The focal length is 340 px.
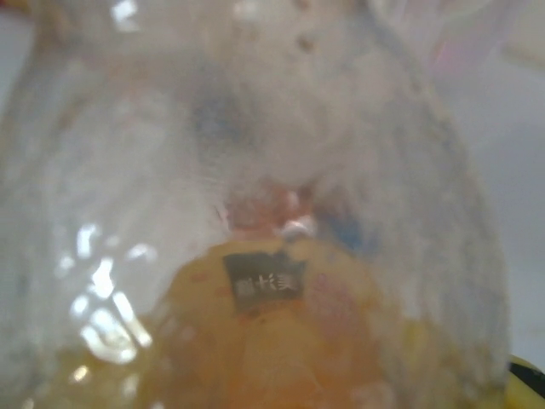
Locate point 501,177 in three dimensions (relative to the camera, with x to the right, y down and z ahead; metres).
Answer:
(0.313, -0.036, 0.449)

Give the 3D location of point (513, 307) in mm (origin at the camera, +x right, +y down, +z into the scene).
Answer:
(293, 124, 400)

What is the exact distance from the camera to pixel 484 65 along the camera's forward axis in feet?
1.652

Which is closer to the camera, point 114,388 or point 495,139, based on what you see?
point 114,388

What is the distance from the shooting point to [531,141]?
1.535 ft

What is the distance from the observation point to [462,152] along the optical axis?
0.460 metres

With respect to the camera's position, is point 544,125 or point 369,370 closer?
point 369,370

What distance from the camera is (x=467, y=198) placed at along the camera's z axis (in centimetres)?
44.5

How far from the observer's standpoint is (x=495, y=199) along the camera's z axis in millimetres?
439

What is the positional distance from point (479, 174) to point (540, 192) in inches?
3.28

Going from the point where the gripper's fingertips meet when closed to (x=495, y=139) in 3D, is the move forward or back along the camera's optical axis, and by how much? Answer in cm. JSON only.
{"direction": "forward", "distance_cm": 37.2}

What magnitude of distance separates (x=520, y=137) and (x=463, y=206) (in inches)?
5.51

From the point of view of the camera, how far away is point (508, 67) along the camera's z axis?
1.653ft

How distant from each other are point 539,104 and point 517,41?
0.323 feet

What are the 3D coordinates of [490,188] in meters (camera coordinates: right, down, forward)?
(0.293, -0.021, 0.444)

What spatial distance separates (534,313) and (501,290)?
0.043 meters

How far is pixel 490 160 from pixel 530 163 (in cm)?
5.7

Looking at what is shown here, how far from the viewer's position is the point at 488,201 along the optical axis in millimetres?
439

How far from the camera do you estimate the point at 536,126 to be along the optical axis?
0.475m

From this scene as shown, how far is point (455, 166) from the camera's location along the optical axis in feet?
1.507

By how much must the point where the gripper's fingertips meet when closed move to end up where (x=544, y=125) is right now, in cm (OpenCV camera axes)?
(39.2, -14.7, 38.2)

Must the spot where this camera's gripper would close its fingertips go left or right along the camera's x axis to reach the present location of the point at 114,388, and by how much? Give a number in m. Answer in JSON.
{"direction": "left", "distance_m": 0.029}

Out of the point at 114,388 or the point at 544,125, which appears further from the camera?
the point at 544,125

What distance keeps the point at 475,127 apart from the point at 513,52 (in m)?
0.149

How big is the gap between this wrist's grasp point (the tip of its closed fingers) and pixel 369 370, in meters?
0.037
